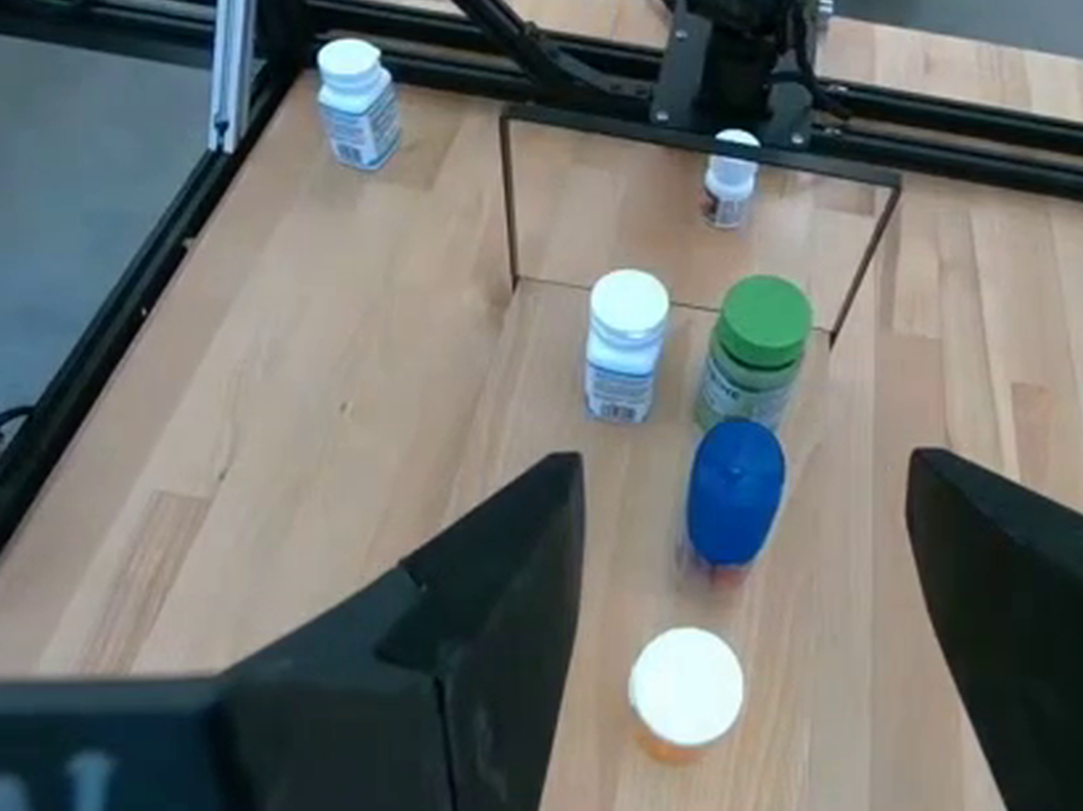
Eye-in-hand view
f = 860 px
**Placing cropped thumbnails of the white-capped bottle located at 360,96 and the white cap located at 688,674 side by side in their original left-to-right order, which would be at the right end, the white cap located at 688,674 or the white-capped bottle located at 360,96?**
The white cap.

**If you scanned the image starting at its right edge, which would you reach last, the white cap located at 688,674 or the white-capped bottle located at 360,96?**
The white-capped bottle.

